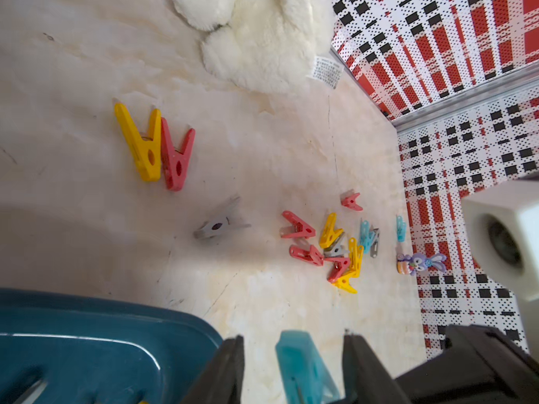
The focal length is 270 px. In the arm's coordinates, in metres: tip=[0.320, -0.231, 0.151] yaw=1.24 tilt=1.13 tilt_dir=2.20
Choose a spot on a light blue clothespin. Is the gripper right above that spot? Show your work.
Light blue clothespin: pixel (310, 387)
Spot straight below the gripper: (281, 348)
Gap right in the picture ≈ 0.011 m
Gap up in the picture ≈ -0.012 m
Picture right, in the arm's axes = (cos(yaw), sin(yaw)) = (cos(1.24), sin(1.24)) = (0.325, 0.946)
Picture up, in the arm's axes = (-sin(yaw), cos(yaw)) = (-0.946, 0.325)
Move = gap right × picture right + gap up × picture up = 0.011 × (0.325, 0.946) + (-0.012) × (-0.946, 0.325) = (0.015, 0.007) m
New position = tip + move = (0.320, -0.231) + (0.015, 0.007) = (0.335, -0.224) m
Distance to move = √(0.015² + 0.007²) = 0.017 m
Lined up (within 0.02 m)? 0.017 < 0.02, so yes
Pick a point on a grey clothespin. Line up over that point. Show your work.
Grey clothespin: pixel (218, 225)
Spot straight below the gripper: (281, 348)
Gap right in the picture ≈ 0.051 m (measured parallel to the ground, though from here the point appears left of the landing spot)
Gap up in the picture ≈ 0.079 m
Picture right, in the arm's axes = (cos(yaw), sin(yaw)) = (cos(1.24), sin(1.24)) = (0.325, 0.946)
Picture up, in the arm's axes = (-sin(yaw), cos(yaw)) = (-0.946, 0.325)
Move = gap right × picture right + gap up × picture up = 0.051 × (0.325, 0.946) + 0.079 × (-0.946, 0.325) = (-0.058, 0.074) m
New position = tip + move = (0.320, -0.231) + (-0.058, 0.074) = (0.262, -0.157) m
Distance to move = √((-0.058)² + 0.074²) = 0.094 m
Lined up already (within 0.02 m)? 0.094 ≥ 0.02, so no
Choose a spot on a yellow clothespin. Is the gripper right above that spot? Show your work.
Yellow clothespin: pixel (145, 148)
Spot straight below the gripper: (281, 348)
Gap right in the picture ≈ -0.021 m
Gap up in the picture ≈ 0.117 m
Picture right, in the arm's axes = (cos(yaw), sin(yaw)) = (cos(1.24), sin(1.24)) = (0.325, 0.946)
Picture up, in the arm's axes = (-sin(yaw), cos(yaw)) = (-0.946, 0.325)
Move = gap right × picture right + gap up × picture up = -0.021 × (0.325, 0.946) + 0.117 × (-0.946, 0.325) = (-0.118, 0.018) m
New position = tip + move = (0.320, -0.231) + (-0.118, 0.018) = (0.202, -0.213) m
Distance to move = √((-0.118)² + 0.018²) = 0.119 m
Lined up (within 0.02 m)? 0.119 ≥ 0.02, so no
